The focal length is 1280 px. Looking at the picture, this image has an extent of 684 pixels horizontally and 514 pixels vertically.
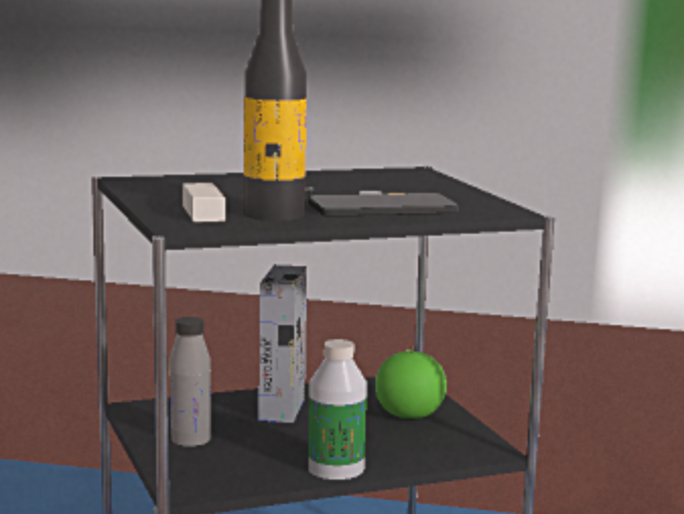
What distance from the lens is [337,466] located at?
1303mm

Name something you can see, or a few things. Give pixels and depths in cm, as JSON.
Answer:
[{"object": "bottle", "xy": [189, 384], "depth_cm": 137.0}, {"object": "box", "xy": [283, 342], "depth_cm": 143.7}]

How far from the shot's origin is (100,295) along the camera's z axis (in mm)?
1470

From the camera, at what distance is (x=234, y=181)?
56.85 inches

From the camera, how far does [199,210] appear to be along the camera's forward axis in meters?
1.233

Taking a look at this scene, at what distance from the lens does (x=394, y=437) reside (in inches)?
55.98
